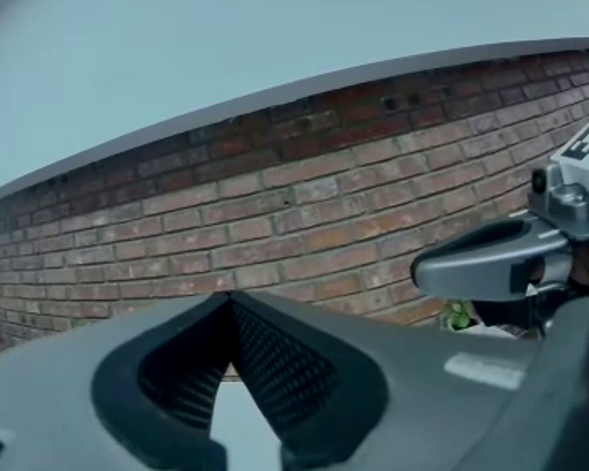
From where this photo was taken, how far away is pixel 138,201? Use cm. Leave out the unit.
60.2
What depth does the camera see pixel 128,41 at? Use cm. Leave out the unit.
43.1
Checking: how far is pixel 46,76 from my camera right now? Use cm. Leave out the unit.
42.0
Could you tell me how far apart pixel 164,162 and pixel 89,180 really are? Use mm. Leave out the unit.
294
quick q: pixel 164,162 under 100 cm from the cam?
yes
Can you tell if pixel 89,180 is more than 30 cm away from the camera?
yes
